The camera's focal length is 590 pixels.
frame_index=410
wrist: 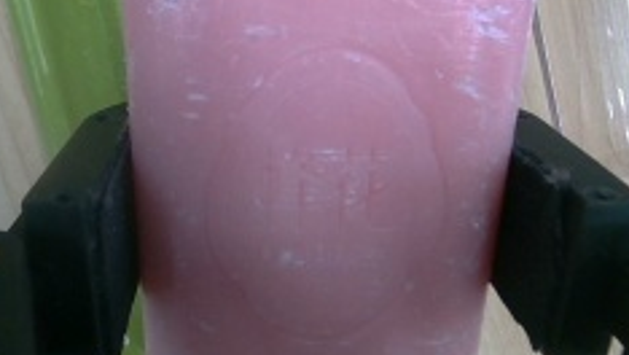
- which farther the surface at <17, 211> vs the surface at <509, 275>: the surface at <17, 211>
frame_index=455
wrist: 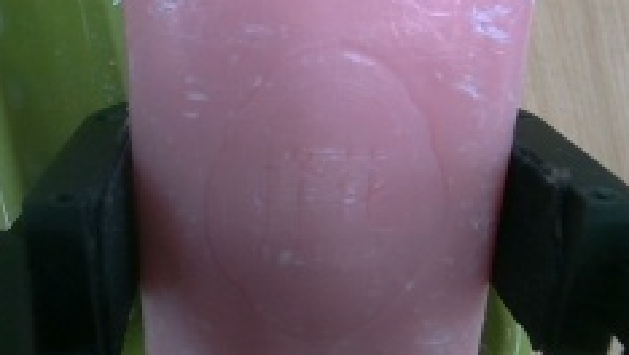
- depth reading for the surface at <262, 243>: 7 cm
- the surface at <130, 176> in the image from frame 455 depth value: 7 cm
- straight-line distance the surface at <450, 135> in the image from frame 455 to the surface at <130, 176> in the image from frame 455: 4 cm
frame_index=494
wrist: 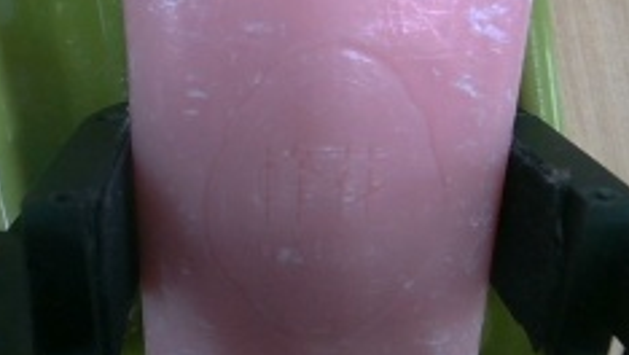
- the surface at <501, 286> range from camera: 8 cm
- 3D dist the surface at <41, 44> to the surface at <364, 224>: 6 cm
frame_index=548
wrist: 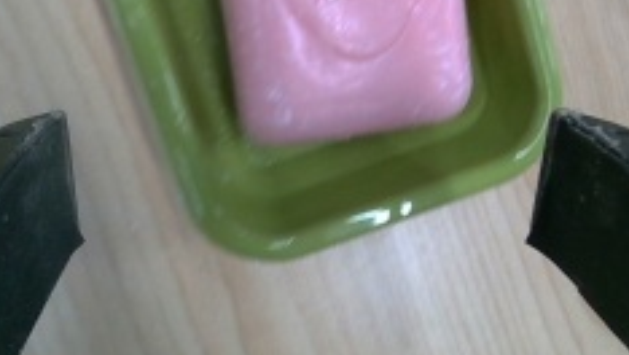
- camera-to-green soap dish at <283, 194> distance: 14 cm
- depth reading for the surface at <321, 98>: 12 cm
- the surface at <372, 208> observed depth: 13 cm
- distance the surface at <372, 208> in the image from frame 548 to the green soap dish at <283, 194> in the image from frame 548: 2 cm
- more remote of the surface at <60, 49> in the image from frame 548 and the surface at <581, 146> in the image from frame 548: the surface at <60, 49> in the image from frame 548
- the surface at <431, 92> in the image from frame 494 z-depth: 6 cm
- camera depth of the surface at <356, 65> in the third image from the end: 6 cm
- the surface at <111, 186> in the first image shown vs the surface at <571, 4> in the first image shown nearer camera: the surface at <111, 186> in the first image shown
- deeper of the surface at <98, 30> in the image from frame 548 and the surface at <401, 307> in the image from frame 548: the surface at <401, 307> in the image from frame 548
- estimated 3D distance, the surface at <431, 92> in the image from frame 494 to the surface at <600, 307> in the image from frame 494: 3 cm
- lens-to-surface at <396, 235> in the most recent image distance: 17 cm
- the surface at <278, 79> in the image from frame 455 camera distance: 6 cm
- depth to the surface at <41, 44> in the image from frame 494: 9 cm
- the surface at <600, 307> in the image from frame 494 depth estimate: 7 cm
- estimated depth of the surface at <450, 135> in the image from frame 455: 7 cm
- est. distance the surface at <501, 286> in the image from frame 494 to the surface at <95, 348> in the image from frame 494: 5 cm
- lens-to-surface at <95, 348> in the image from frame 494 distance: 6 cm
